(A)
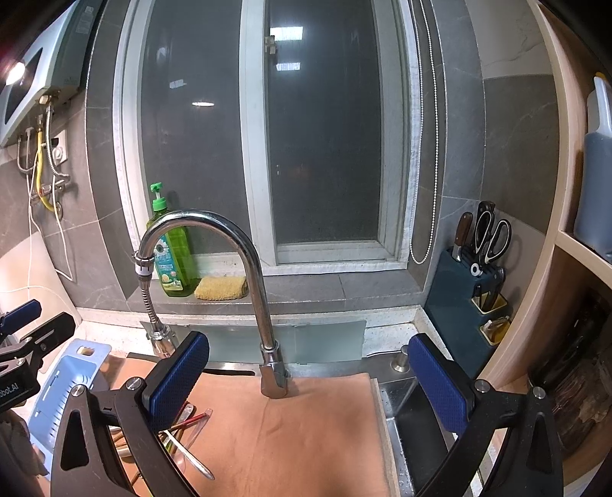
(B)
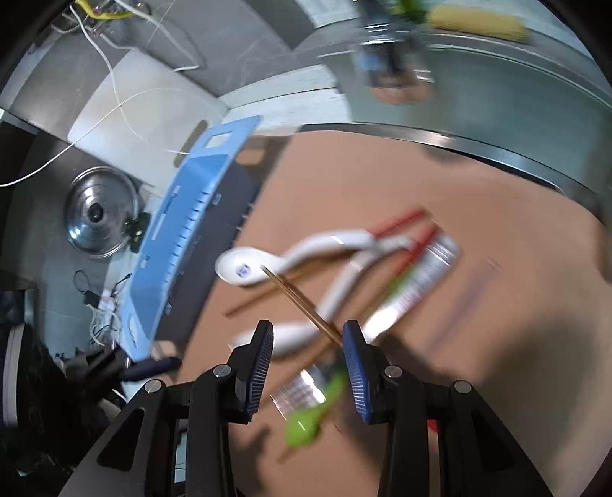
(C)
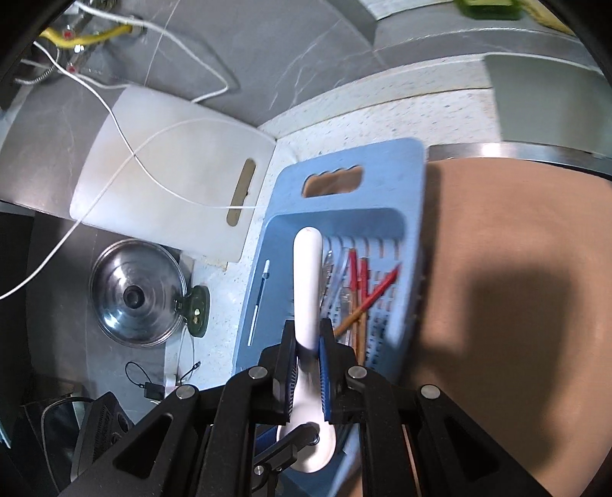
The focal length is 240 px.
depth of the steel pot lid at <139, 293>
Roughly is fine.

494 mm

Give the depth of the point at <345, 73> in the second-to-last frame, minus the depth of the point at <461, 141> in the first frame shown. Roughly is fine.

-172 mm

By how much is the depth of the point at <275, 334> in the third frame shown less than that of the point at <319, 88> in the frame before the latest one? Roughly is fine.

44 mm

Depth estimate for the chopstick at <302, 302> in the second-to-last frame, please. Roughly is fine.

192 mm

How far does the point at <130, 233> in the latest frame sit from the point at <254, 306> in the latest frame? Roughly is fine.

266 mm

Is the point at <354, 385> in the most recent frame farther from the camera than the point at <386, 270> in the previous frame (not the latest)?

no

